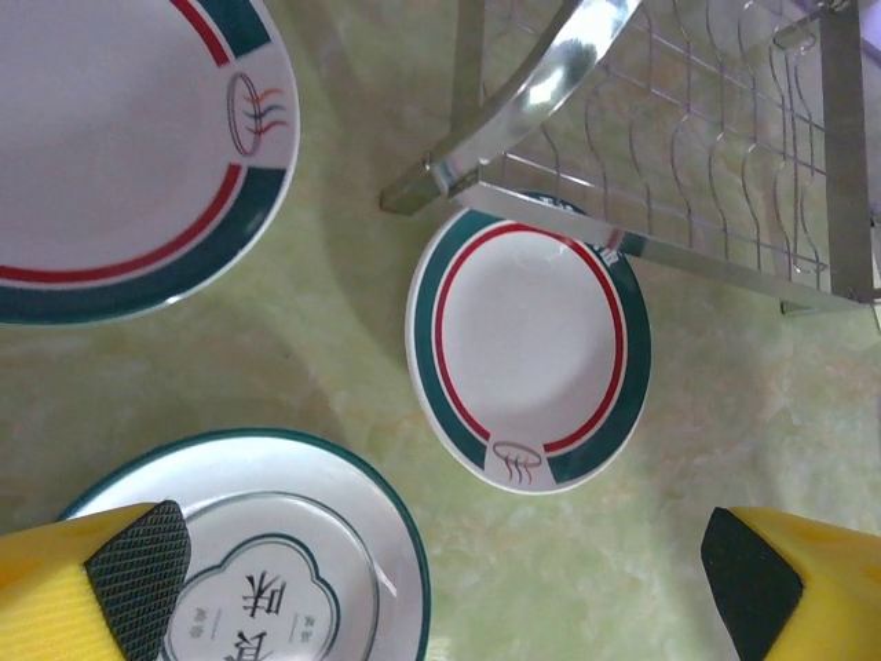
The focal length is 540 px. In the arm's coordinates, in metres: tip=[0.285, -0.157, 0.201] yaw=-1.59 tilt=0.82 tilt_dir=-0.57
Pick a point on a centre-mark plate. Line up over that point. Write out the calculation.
Centre-mark plate: pixel (277, 552)
Where the gripper would land: (262, 449)
Gap right in the picture ≈ 0.013 m
Gap up in the picture ≈ -0.049 m
Picture right, in the arm's axes = (cos(yaw), sin(yaw)) = (cos(-1.59), sin(-1.59)) = (-0.019, -1.000)
Picture up, in the arm's axes = (-sin(yaw), cos(yaw)) = (1.000, -0.019)
Move = gap right × picture right + gap up × picture up = 0.013 × (-0.019, -1.000) + (-0.049) × (1.000, -0.019) = (-0.049, -0.012) m
New position = tip + move = (0.285, -0.157) + (-0.049, -0.012) = (0.236, -0.169) m
Distance to move = √((-0.049)² + (-0.012)²) = 0.050 m
Lined up before moving (within 0.02 m)? 0.050 ≥ 0.02, so no
